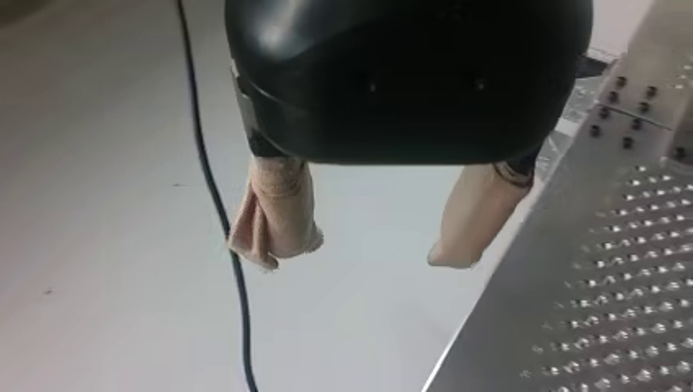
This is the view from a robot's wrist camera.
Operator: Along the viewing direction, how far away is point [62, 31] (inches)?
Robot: Point [62, 31] sits 72.3 in from the camera.
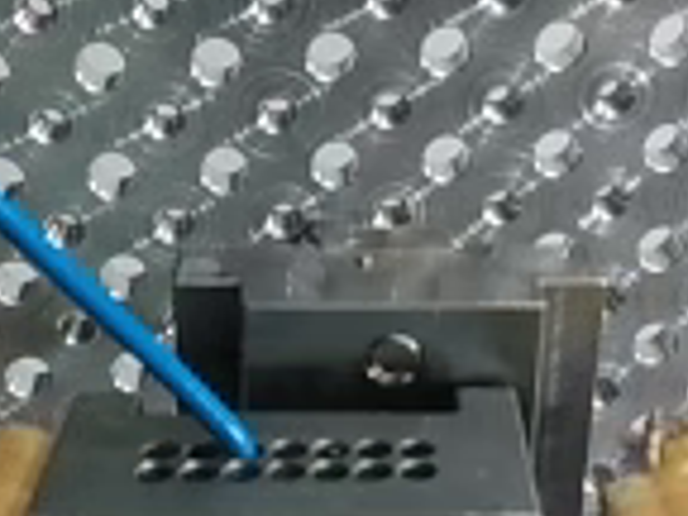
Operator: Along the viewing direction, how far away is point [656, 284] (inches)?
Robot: Point [656, 284] sits 11.1 in from the camera.
